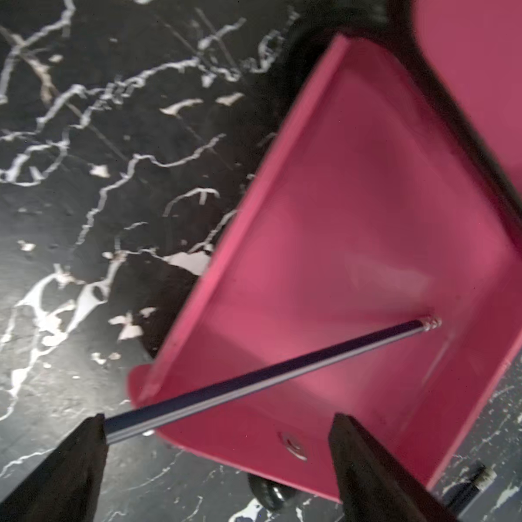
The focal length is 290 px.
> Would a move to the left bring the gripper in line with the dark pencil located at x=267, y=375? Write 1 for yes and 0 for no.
0
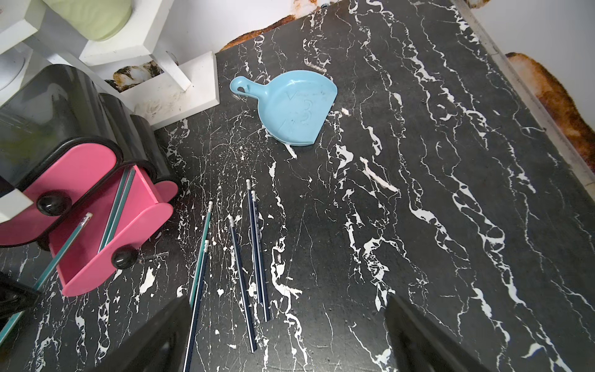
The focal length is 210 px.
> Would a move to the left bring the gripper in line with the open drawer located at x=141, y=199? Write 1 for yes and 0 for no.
1
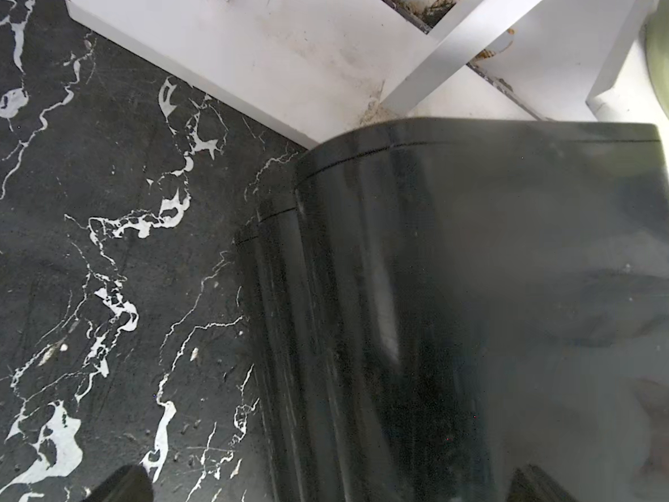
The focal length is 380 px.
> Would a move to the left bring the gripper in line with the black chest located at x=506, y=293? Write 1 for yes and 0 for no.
0
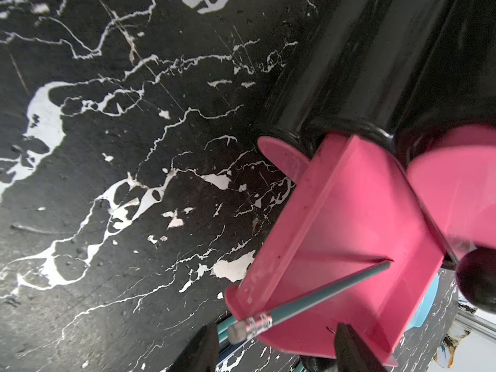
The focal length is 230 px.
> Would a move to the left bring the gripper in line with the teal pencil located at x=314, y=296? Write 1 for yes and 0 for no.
0
